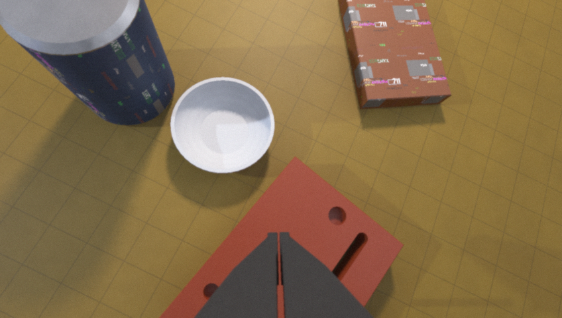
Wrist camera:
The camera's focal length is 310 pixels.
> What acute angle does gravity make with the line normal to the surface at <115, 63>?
approx. 90 deg
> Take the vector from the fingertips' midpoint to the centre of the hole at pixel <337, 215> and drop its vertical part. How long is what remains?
approx. 5.8 cm
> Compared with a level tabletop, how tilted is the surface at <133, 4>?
approx. 45 deg
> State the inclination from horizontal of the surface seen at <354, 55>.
approx. 90 deg
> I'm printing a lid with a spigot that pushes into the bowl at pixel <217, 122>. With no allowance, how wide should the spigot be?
approx. 7.7 cm
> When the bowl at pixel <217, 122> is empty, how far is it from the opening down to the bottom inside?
approx. 1.9 cm
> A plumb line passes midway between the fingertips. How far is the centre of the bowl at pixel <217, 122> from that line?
approx. 10.3 cm
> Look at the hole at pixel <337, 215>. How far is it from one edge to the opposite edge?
approx. 1.4 cm
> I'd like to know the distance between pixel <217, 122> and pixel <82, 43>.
approx. 12.4 cm
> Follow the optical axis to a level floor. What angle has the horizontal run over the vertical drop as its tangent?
approx. 17 deg
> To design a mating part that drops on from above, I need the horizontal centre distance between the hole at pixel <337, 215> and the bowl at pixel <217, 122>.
approx. 11.6 cm
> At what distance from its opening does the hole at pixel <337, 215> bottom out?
approx. 0.7 cm
